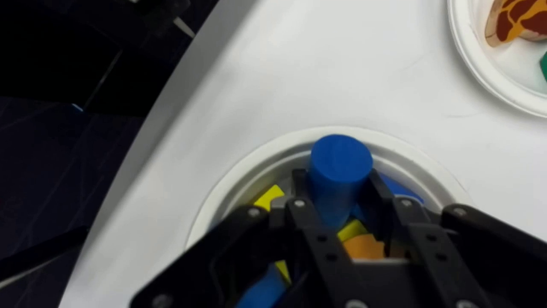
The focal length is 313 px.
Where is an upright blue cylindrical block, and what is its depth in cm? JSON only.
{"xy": [340, 160], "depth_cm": 15.6}
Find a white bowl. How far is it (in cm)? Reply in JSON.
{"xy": [256, 160], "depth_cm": 19.3}
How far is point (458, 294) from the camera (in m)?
0.073
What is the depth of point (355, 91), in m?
0.209
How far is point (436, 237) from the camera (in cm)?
9.8
